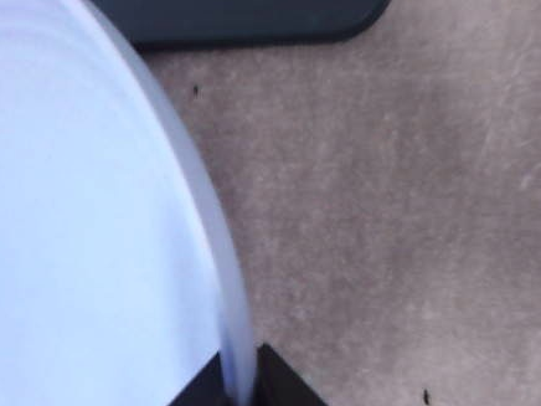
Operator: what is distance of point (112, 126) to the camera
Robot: ~0.134 metres
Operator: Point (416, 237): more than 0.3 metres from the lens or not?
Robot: no
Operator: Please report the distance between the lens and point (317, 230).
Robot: ~0.234 metres
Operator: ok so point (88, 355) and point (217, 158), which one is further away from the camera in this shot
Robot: point (217, 158)
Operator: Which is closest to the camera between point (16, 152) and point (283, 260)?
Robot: point (16, 152)
